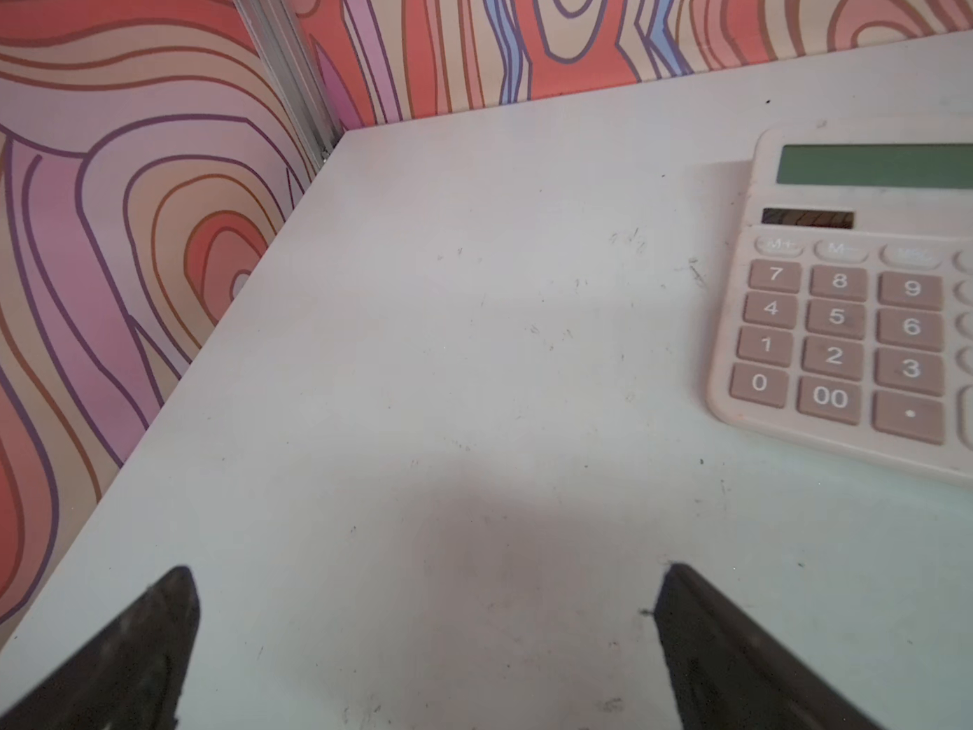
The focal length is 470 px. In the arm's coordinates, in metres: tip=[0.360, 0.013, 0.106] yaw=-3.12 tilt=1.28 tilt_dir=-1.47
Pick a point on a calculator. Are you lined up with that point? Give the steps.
Calculator: at (906, 343)
Where the gripper would land if lowered straight down: (497, 701)
Offset right in the picture ≈ 0.166 m
Offset up in the picture ≈ 0.085 m
Picture right, in the arm's axes = (cos(yaw), sin(yaw)) = (cos(-3.12), sin(-3.12)) = (-1.000, -0.022)
Picture up, in the arm's axes = (-sin(yaw), cos(yaw)) = (0.022, -1.000)
Move = offset right * picture right + offset up * picture up = 0.166 * (-1.000, -0.022) + 0.085 * (0.022, -1.000) = (-0.164, -0.089) m
New position = tip + move = (0.360, 0.013) + (-0.164, -0.089) = (0.196, -0.076) m
Length of the move = sqrt((-0.164)^2 + (-0.089)^2) = 0.187 m
Lined up (within 0.02 m)? 0.187 >= 0.02, so no
